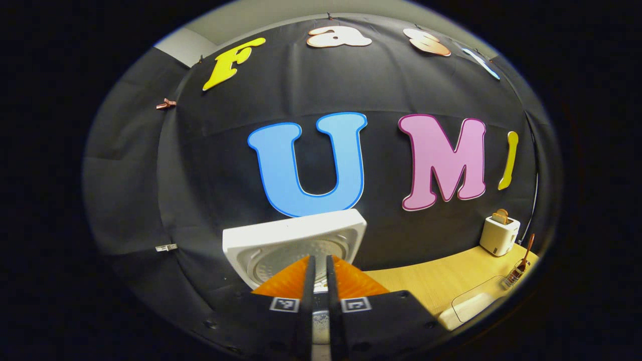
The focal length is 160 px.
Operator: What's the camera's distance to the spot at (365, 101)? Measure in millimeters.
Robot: 359
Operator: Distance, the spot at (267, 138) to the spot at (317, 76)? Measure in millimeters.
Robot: 253
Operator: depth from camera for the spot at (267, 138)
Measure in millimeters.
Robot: 411
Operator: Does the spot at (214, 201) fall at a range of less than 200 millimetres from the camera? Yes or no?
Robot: no
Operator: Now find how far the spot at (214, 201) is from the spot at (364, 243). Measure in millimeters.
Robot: 544
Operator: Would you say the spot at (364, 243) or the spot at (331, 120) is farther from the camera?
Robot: spot at (364, 243)
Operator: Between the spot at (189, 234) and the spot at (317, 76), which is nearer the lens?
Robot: spot at (317, 76)
